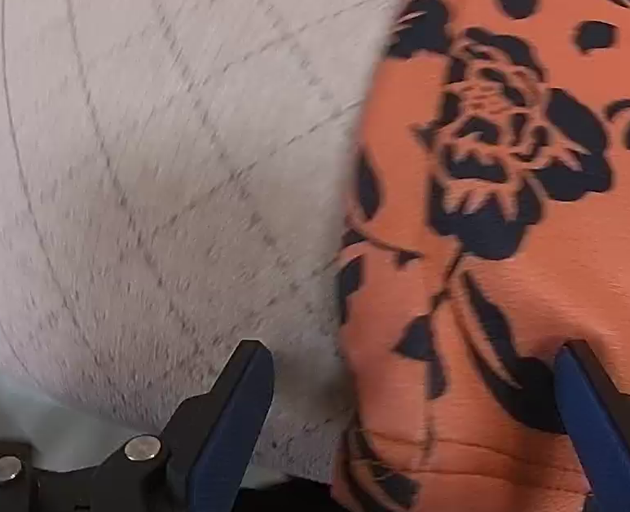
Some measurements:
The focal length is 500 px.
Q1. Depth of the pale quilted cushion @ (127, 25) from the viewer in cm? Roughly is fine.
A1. 15

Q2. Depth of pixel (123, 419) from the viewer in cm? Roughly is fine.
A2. 12

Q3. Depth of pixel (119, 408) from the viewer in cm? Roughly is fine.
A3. 12

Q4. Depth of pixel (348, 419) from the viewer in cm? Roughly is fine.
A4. 11

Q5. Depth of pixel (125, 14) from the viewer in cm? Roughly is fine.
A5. 15

